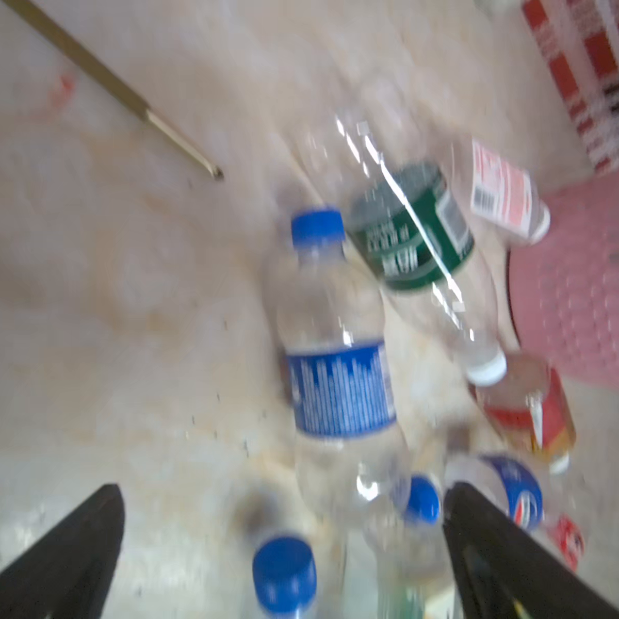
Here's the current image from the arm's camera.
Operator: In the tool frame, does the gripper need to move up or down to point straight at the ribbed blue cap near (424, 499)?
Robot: down
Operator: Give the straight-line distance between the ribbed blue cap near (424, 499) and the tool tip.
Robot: roughly 179 mm
